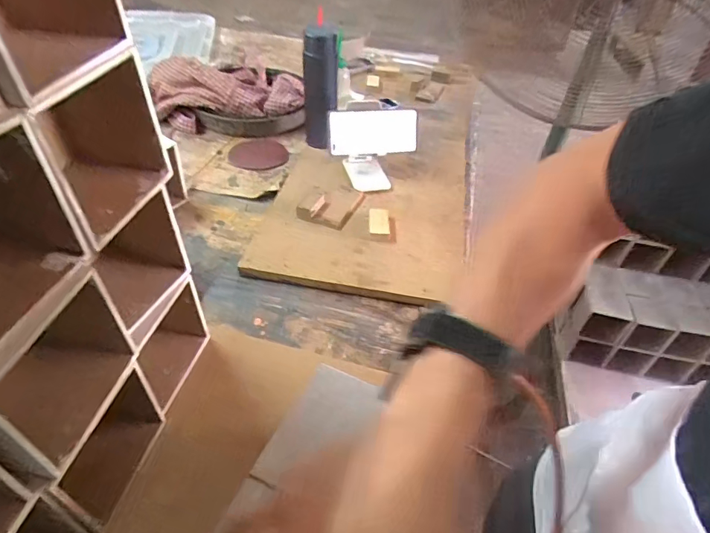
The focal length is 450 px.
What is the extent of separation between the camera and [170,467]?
17.08 inches

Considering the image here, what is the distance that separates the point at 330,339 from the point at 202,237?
0.948 feet

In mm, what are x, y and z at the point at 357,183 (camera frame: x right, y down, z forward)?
(5, -156, 836)

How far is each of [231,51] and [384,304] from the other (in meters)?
1.046

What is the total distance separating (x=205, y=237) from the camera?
2.314 feet

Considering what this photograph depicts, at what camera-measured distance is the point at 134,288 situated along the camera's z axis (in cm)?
45.8

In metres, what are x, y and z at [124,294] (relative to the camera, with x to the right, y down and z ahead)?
(-0.228, 0.028, 0.441)

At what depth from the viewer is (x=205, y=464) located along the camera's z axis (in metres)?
0.441

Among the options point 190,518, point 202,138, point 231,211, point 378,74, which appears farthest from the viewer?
point 378,74

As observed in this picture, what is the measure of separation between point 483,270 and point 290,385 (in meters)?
0.351

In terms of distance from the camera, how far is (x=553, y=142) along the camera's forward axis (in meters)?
0.879

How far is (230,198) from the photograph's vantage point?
30.92 inches

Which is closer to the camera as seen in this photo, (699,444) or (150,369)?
(699,444)

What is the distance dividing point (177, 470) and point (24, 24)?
1.307ft

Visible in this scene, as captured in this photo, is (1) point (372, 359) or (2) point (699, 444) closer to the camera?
(2) point (699, 444)

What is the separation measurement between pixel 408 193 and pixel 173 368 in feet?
1.545

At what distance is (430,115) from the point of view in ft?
3.304

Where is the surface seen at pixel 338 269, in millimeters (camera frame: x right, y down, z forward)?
(-23, 4, 652)

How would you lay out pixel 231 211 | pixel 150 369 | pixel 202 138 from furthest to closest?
1. pixel 202 138
2. pixel 231 211
3. pixel 150 369

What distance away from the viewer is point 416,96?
3.581 feet

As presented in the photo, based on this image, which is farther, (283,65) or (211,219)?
(283,65)

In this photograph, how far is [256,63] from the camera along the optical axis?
1.152 meters

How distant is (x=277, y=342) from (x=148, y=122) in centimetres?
29.8
